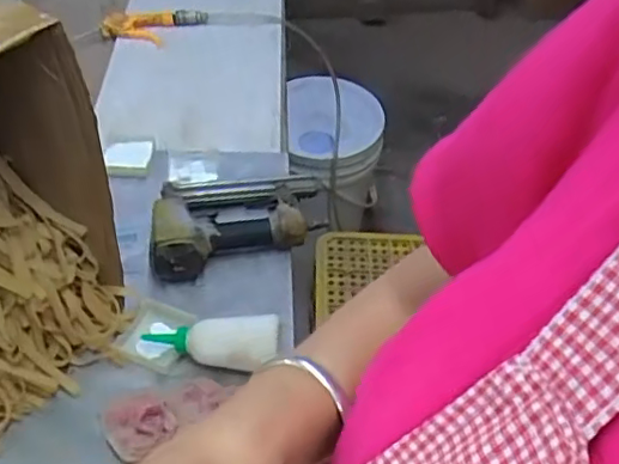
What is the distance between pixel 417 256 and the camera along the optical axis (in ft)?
1.237

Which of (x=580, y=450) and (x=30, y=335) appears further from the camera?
(x=30, y=335)

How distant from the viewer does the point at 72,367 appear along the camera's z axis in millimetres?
734

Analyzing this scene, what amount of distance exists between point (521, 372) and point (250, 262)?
685 mm

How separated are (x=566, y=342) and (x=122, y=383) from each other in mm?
629

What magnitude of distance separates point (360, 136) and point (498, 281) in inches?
49.59

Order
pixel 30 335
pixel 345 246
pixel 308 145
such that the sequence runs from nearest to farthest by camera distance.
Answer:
pixel 30 335 < pixel 345 246 < pixel 308 145

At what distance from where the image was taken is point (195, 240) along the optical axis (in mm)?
808

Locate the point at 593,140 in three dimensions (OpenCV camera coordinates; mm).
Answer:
(98, -32, 231)

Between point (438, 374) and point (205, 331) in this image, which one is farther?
point (205, 331)

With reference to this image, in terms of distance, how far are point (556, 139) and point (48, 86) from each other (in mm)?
439

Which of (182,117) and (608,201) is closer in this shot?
(608,201)

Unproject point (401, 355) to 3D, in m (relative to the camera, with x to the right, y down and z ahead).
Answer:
(0.034, 0.046, 0.246)

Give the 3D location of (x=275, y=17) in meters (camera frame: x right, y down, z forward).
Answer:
(-0.063, -0.403, 1.256)

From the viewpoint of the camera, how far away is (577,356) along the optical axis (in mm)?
184

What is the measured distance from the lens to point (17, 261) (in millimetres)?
675

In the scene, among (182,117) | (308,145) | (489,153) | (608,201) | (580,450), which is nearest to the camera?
(580,450)

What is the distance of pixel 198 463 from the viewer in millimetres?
230

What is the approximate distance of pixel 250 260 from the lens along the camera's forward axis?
2.845 ft

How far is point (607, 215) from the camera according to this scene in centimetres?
19.9

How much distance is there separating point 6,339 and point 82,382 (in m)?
0.092

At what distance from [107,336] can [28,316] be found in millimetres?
92

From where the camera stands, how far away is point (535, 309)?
0.203m
